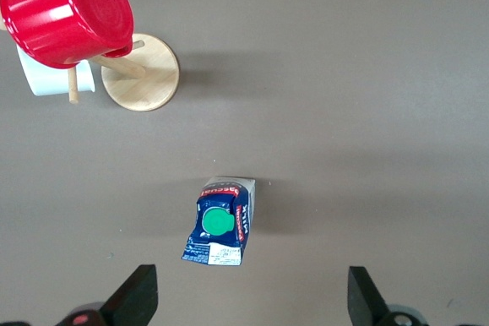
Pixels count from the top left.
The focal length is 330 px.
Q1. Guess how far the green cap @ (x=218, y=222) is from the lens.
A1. About 0.377 m.

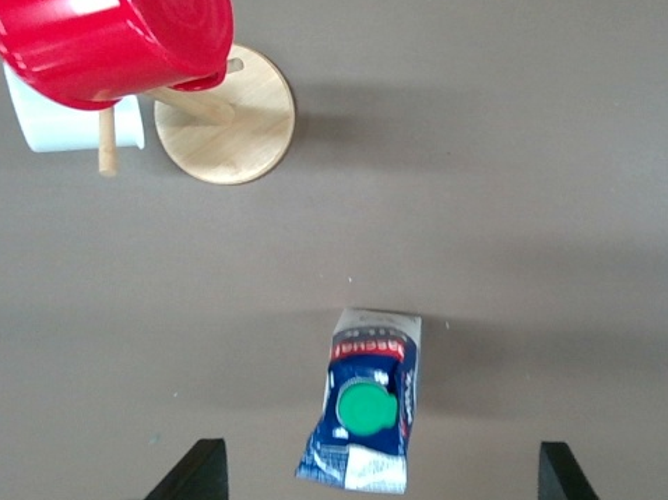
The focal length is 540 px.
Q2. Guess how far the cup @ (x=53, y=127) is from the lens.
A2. About 0.340 m.

